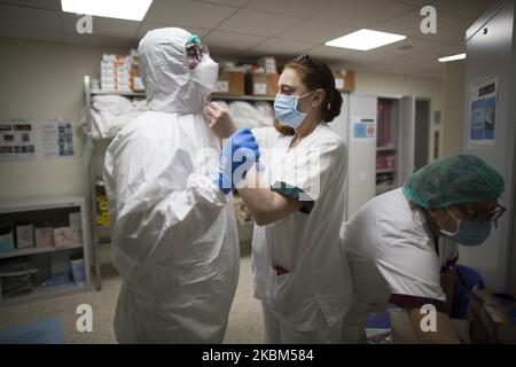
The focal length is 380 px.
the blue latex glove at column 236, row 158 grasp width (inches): 3.7
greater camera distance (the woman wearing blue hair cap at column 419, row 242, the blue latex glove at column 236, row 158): woman wearing blue hair cap
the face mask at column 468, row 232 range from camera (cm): 118.2
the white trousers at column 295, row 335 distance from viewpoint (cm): 133.5
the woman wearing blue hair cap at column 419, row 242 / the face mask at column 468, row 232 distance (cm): 14.8
